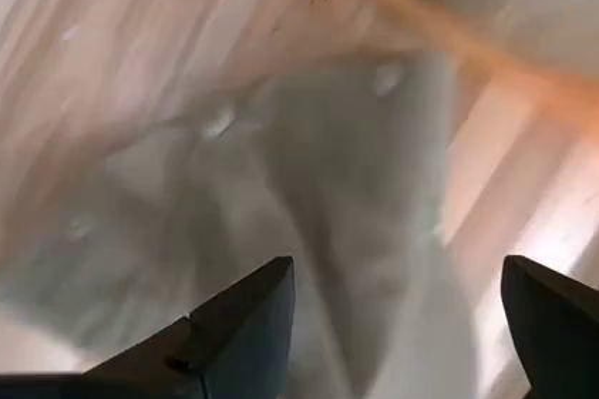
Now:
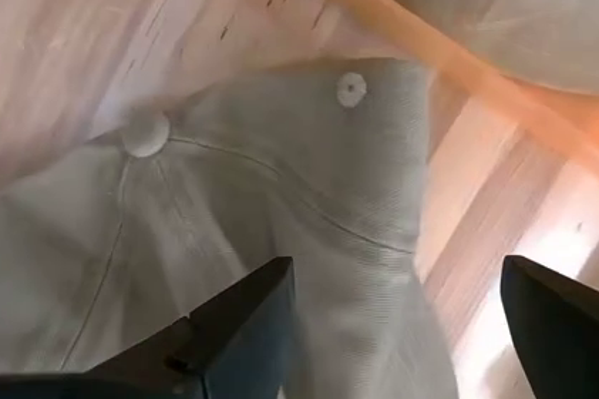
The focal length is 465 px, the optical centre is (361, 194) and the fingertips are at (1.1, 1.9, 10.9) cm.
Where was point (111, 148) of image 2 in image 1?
[184, 129]
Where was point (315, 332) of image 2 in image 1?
[351, 282]
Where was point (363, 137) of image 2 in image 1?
[391, 127]
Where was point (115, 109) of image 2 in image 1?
[187, 94]
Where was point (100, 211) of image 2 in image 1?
[175, 180]
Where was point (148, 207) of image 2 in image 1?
[216, 178]
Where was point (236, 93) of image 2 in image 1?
[287, 81]
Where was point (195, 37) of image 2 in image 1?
[250, 34]
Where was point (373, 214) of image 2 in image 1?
[398, 192]
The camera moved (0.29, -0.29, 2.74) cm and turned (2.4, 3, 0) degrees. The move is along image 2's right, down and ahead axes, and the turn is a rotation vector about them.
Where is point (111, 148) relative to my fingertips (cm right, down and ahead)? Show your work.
Match in image 1: (184, 129)
Lens distortion: small
Corrected for the turn = (184, 129) rotated by (-2.4, -3, 0) degrees = (157, 148)
Shift in x = 157 - 111 = 46 px
Pixels from centre = 157 - 361 = -204 px
Depth = (focal length * move right - pixels from centre * move ahead) / shift = (465 * 0.29 - (-204) * 2.74) / 46 = (134.85 - (-558.96)) / 46 = 693.81 / 46 = 15.1 cm
Right of the camera = (x - centre x) * depth / focal length = (111 - 361) * 15.1 / 465 = -8.1 cm
Down from the camera = (y - centre y) * depth / focal length = (148 - 194) * 15.1 / 465 = -1.5 cm
From the fingertips = (right, down, depth) - fingertips = (-8.1, -1.5, 15.1) - (1.1, 1.9, 10.9) = (-9.2, -3.4, 4.2) cm
Between the fingers? no
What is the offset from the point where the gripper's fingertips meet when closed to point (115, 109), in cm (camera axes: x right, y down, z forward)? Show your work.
Match in image 1: (187, 94)
Lens distortion: small
Corrected for the turn = (187, 94) rotated by (-2.4, -3, 0) degrees = (160, 112)
Shift in x = 160 - 115 = 45 px
Pixels from centre = 160 - 361 = -201 px
Depth = (focal length * move right - pixels from centre * move ahead) / shift = (465 * 0.29 - (-201) * 2.74) / 45 = (134.85 - (-550.74)) / 45 = 685.59 / 45 = 15.2 cm
Right of the camera = (x - centre x) * depth / focal length = (115 - 361) * 15.2 / 465 = -8.0 cm
Down from the camera = (y - centre y) * depth / focal length = (109 - 194) * 15.2 / 465 = -2.8 cm
From the fingertips = (right, down, depth) - fingertips = (-8.0, -2.8, 15.2) - (1.1, 1.9, 10.9) = (-9.1, -4.7, 4.3) cm
Between the fingers? no
